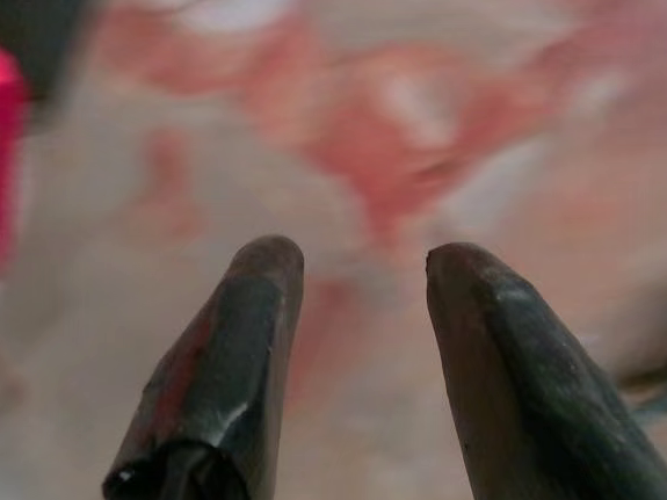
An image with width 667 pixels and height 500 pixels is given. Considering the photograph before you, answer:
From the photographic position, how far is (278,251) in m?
0.094

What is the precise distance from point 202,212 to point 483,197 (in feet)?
0.284

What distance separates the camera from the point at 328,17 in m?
0.122

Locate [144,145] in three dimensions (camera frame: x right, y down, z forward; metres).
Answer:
(-0.061, -0.033, 0.148)

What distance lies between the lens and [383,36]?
0.397 ft

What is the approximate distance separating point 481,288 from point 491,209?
0.207ft

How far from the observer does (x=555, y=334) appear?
0.064 metres

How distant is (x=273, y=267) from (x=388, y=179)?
65 millimetres

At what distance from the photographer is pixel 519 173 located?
0.410 ft

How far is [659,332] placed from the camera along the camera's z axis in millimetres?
129

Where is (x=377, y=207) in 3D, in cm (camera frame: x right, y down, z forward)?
(1.3, -1.2, 13.7)

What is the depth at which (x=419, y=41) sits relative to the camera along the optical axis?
0.392 feet

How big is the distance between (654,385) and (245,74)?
0.475 feet

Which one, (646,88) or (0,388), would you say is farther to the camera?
(0,388)

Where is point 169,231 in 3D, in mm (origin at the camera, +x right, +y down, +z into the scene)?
(-56, -6, 158)

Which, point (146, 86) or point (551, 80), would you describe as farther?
point (146, 86)

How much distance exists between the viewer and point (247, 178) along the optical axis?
0.470 feet

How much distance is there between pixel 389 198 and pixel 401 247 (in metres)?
0.015

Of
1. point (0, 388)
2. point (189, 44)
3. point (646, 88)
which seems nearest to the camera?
point (646, 88)

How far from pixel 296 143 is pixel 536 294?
85 millimetres

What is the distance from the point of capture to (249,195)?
0.145 m

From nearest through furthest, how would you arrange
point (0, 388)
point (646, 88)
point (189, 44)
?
point (646, 88)
point (189, 44)
point (0, 388)
